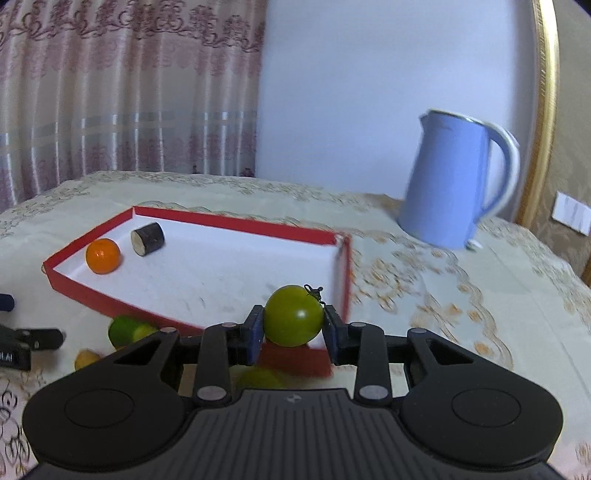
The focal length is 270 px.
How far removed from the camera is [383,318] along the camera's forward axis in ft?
0.84

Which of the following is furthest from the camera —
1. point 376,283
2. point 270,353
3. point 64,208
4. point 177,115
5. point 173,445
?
point 177,115

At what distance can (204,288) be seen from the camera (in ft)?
0.89

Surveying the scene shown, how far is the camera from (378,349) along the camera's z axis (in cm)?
7.8

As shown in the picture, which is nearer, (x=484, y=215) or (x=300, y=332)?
(x=300, y=332)

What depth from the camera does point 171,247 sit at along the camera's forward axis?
1.084 feet

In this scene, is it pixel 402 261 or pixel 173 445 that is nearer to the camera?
pixel 173 445

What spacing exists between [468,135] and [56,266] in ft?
1.94

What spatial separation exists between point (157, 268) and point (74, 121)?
0.86 meters

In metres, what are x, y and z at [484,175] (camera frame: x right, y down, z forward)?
(0.315, -0.115, 0.366)

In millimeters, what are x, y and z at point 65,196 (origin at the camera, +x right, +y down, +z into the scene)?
(-547, -118, 490)

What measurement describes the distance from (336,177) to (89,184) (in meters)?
0.94

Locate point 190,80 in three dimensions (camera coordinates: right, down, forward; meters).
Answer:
(-0.420, -0.678, 0.935)

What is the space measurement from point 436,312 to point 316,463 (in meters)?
0.28

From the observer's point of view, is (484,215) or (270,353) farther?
(484,215)

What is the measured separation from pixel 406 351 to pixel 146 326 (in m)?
0.17

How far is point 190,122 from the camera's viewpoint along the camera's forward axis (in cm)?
102.5

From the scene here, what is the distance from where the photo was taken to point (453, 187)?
38.5 centimetres

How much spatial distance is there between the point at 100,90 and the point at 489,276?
3.905ft

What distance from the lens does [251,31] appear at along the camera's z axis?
1062mm

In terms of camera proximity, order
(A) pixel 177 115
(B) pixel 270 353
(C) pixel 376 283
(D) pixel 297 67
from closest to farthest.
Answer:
(B) pixel 270 353 → (C) pixel 376 283 → (A) pixel 177 115 → (D) pixel 297 67

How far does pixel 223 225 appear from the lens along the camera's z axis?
353mm

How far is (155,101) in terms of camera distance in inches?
33.76
